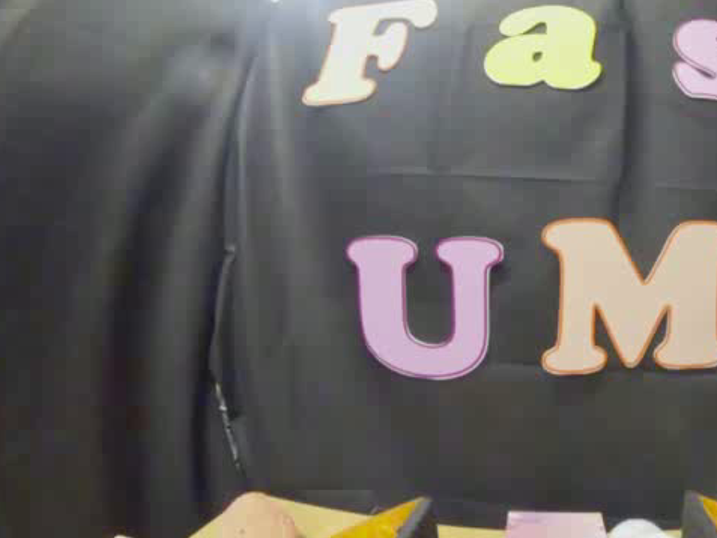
the spot at pixel column 381, row 424 camera distance (inches): 38.8
depth reading for the spot at pixel column 238, row 217 (inches): 44.5
greater camera distance (the spot at pixel column 420, row 371, the spot at pixel column 662, row 353): spot at pixel column 420, row 371
the spot at pixel column 555, row 185 distance from lens (inches): 34.1
the spot at pixel column 378, row 113 depth (inches): 40.2
range to the spot at pixel column 169, row 364 (inches): 41.0
